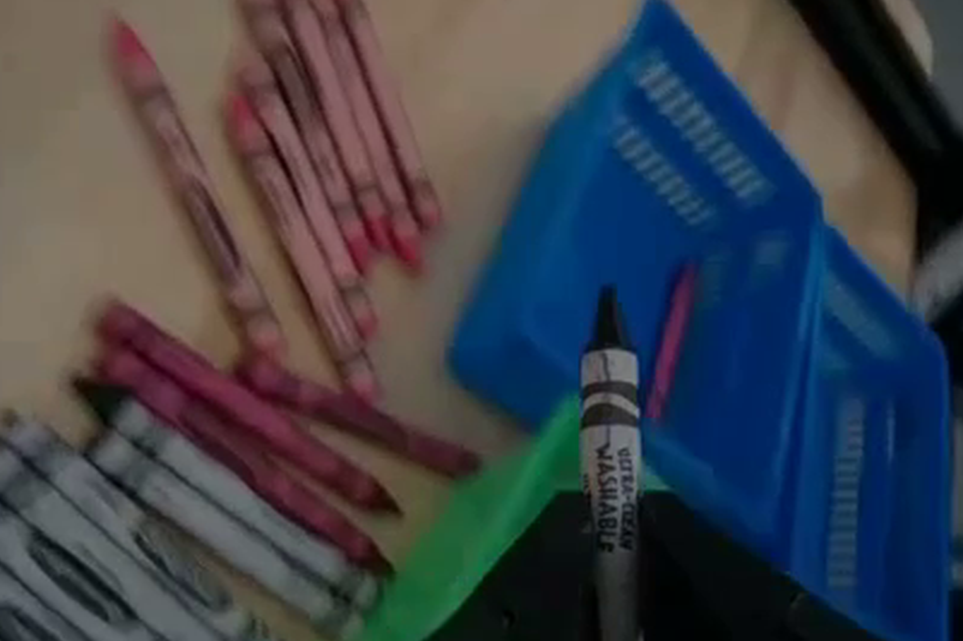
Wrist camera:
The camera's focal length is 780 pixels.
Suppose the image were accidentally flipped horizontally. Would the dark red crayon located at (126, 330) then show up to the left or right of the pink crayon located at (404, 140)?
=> right
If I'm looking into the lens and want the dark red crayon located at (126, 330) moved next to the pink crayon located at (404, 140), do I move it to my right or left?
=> left
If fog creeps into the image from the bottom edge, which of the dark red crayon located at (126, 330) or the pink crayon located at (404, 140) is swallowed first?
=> the dark red crayon
